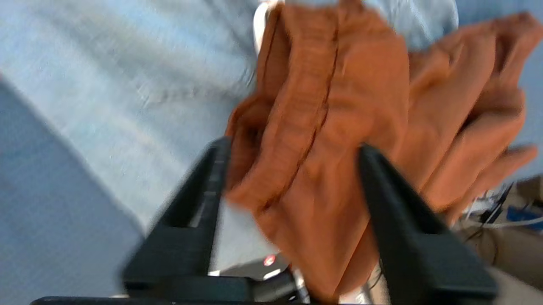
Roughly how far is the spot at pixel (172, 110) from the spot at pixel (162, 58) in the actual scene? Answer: approx. 0.047 meters
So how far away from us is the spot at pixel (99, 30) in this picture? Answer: approx. 0.221 meters
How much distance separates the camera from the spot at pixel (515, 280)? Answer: approx. 1.065 meters
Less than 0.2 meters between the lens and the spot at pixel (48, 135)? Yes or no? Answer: no
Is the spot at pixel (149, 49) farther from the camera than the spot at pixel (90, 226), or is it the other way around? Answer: the spot at pixel (90, 226)
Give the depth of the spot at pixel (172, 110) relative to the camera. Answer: approx. 0.263 meters
